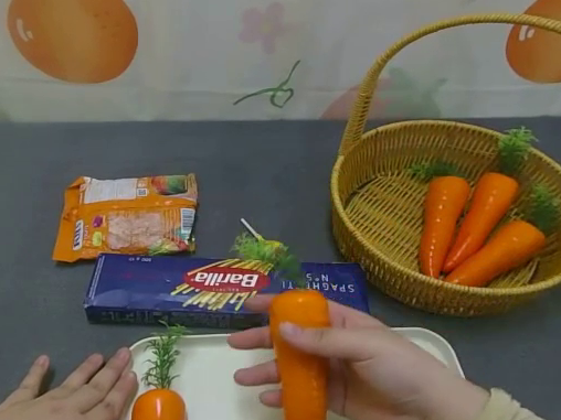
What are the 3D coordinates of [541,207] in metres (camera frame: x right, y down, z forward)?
(0.274, -0.005, 0.615)

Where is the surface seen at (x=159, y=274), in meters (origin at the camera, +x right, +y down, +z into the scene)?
(-0.120, 0.071, 0.524)

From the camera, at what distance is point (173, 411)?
17.18 inches

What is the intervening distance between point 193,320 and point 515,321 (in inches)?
12.39

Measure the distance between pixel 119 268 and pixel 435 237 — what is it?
1.088 ft

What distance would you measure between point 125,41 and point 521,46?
494 millimetres

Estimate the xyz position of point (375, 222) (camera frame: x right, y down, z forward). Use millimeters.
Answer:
(106, 15, 636)

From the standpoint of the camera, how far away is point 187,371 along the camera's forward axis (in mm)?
491

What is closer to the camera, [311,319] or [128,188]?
[311,319]

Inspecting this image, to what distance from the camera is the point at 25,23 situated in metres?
0.588

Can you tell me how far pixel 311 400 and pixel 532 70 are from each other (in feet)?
1.851

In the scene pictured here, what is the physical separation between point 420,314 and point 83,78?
51.1cm

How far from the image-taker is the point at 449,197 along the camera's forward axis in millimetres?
617

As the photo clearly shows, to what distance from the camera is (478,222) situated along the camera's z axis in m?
0.603

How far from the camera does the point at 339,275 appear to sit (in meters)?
0.547

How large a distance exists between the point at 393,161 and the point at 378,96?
4.93 inches

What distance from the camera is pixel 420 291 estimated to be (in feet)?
1.698

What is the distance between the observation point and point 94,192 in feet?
1.990

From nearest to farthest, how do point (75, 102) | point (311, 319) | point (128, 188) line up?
point (311, 319) → point (128, 188) → point (75, 102)

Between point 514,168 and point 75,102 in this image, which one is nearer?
point 514,168

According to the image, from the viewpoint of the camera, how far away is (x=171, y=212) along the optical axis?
0.585 metres

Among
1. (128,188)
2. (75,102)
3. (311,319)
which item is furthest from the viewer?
(75,102)
